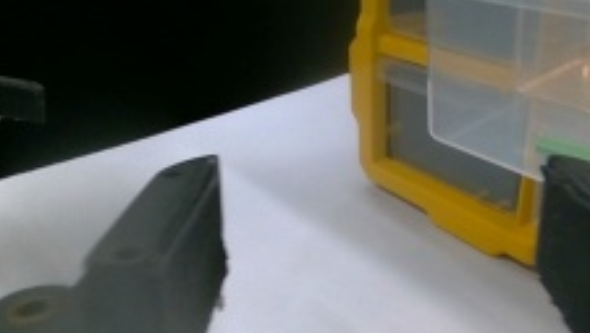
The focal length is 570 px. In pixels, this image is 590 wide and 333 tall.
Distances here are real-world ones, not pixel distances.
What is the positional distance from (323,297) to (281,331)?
1.35 inches

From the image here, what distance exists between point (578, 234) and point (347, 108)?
497 millimetres

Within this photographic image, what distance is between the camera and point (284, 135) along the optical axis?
53.1 centimetres

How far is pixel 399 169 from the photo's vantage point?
1.330 ft

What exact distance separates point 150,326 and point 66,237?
362 mm

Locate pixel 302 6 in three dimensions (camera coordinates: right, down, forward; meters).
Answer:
(0.015, -0.275, 0.977)

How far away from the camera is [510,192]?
337 millimetres

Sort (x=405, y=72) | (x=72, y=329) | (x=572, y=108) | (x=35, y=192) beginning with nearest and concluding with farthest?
1. (x=72, y=329)
2. (x=572, y=108)
3. (x=405, y=72)
4. (x=35, y=192)

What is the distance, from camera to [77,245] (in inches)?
15.58

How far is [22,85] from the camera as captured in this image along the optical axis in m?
0.35

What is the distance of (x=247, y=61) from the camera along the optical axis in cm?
95.7

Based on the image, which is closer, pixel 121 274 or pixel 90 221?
pixel 121 274

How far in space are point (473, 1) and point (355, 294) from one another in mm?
190

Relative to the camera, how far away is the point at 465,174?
0.36m

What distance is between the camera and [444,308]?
1.028 ft

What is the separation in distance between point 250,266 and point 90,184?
0.18 meters

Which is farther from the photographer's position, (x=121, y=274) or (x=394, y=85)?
(x=394, y=85)

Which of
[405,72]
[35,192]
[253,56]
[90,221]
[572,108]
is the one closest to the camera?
[572,108]

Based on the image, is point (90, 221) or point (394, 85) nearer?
point (394, 85)

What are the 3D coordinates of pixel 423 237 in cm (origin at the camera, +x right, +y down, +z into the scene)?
(8.6, 4.7, 37.4)

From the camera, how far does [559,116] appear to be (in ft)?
0.63

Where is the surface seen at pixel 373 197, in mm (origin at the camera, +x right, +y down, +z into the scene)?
(59, 23, 423)

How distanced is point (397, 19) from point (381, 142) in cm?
9.2
